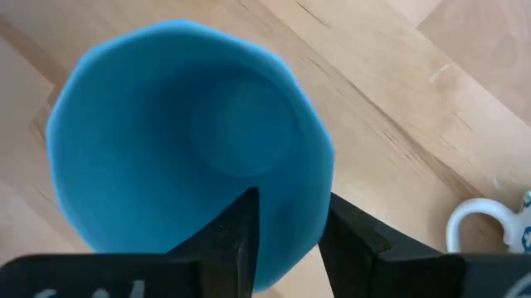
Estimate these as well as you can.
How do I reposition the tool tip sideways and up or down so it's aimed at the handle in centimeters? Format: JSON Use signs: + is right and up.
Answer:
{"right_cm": 11.4, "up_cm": -2.8}
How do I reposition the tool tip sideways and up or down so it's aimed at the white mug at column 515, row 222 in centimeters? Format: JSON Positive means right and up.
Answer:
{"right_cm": 12.7, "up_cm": -3.2}
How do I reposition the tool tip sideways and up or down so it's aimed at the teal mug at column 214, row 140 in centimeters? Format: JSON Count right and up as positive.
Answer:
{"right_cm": -4.2, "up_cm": 0.2}
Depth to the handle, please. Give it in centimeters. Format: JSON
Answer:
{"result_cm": 15.3}
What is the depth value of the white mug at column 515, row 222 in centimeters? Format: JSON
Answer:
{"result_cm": 14.5}
